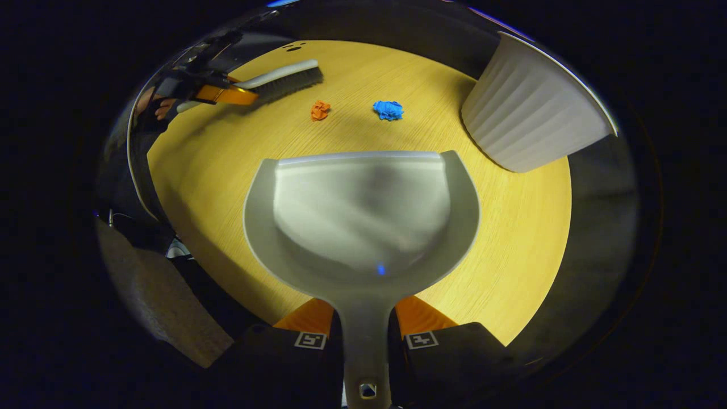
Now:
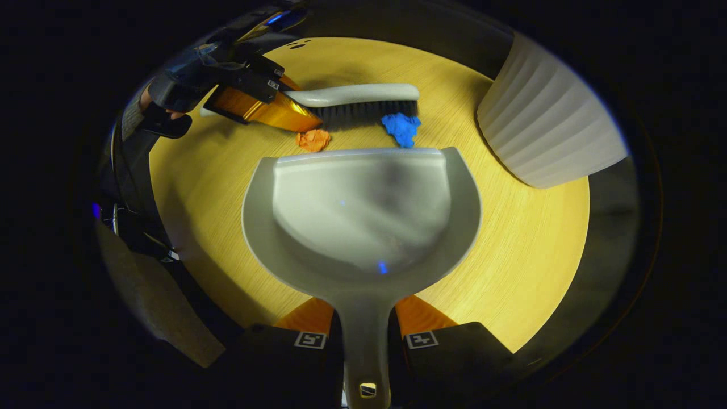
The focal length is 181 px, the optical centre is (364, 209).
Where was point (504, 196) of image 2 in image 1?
[486, 181]
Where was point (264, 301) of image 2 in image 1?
[280, 289]
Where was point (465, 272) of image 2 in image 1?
hidden
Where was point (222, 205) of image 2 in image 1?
[231, 199]
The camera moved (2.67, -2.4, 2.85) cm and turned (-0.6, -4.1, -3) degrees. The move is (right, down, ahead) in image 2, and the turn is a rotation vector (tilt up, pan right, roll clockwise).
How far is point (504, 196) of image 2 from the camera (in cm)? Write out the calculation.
In image 1: (486, 181)
Lens distortion: too large to triangulate
Depth by eye ≈ 19.2 cm
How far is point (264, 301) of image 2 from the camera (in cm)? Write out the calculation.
In image 1: (280, 289)
Lens distortion: too large to triangulate
Depth by eye ≈ 18.4 cm
